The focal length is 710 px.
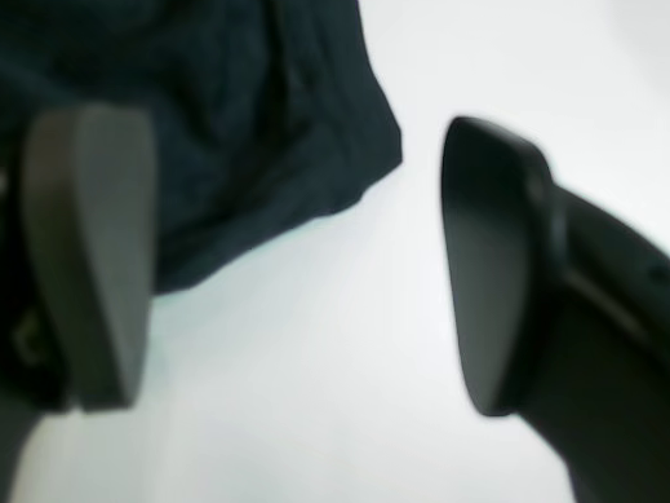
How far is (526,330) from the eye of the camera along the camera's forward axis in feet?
0.279

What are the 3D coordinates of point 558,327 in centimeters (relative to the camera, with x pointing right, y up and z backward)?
(2.5, -0.9, -8.3)

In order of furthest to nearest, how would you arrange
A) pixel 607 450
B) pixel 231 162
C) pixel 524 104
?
pixel 524 104, pixel 231 162, pixel 607 450

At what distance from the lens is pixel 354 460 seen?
169 mm

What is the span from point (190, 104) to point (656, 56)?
14.8 centimetres

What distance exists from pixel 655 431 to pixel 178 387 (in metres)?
0.109

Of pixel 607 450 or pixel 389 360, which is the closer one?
pixel 607 450

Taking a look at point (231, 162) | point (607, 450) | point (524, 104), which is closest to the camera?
point (607, 450)

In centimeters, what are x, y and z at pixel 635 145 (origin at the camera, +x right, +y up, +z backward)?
(8.7, 3.1, -21.0)

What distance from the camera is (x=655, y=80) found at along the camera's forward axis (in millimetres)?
215

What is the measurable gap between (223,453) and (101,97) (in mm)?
82

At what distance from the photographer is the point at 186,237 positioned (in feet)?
0.464

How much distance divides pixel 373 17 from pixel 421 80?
0.021m

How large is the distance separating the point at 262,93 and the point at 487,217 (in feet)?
0.257

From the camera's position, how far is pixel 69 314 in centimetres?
8.0

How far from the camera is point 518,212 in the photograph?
8.4 centimetres

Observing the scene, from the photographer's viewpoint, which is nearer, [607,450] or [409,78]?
[607,450]

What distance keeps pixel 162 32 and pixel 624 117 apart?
0.137 m

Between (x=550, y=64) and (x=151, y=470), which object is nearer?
(x=151, y=470)

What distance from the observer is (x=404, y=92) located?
7.31 inches

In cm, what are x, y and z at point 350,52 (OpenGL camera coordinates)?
(0.3, 4.6, -16.2)

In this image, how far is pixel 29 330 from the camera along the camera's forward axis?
83mm

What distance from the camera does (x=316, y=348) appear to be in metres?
0.169
